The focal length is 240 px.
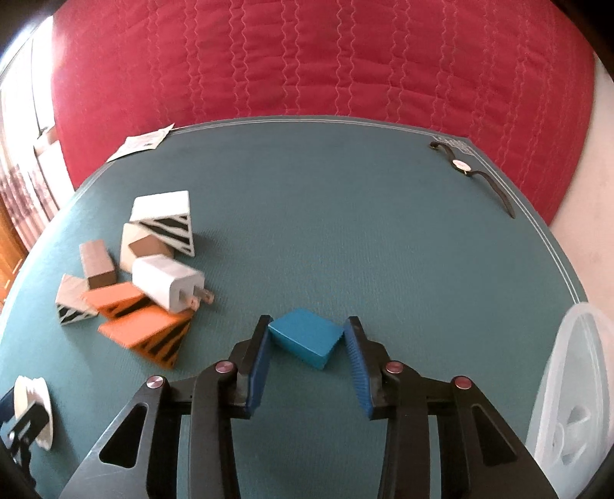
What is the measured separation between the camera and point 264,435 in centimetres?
9.3

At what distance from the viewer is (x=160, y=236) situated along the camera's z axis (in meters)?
0.138

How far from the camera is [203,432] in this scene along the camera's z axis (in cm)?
4.7

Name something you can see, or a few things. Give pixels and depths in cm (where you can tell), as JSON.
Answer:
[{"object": "blue block", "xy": [306, 338], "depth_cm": 10.9}, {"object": "wristwatch", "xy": [472, 173], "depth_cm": 25.4}, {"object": "white charger plug", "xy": [169, 282], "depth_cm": 11.4}, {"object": "clear plastic container", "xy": [576, 403]}]

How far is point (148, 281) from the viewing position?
4.68 inches

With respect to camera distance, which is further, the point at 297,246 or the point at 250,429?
the point at 297,246

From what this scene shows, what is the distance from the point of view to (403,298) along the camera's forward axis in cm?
14.4

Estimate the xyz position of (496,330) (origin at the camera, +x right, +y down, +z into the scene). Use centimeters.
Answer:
(13.4, 4.9, 12.4)

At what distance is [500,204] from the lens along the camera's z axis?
0.224 meters

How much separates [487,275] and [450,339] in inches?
3.01

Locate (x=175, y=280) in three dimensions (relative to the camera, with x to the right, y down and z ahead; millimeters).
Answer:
(-72, 10, 115)

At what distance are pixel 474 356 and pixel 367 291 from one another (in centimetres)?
8.6

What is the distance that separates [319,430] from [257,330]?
0.060m

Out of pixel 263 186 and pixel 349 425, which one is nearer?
pixel 349 425

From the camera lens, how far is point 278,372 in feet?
0.380

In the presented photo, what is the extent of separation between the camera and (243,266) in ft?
0.529

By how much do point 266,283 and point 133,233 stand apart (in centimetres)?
11.5
